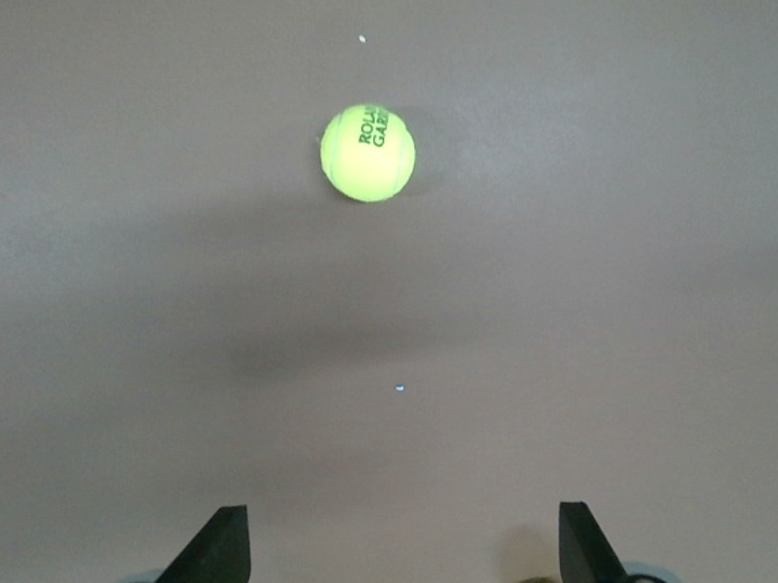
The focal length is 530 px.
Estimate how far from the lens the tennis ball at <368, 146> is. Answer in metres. About 0.359 m.
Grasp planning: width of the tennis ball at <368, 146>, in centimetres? 6.6 cm, roughly.
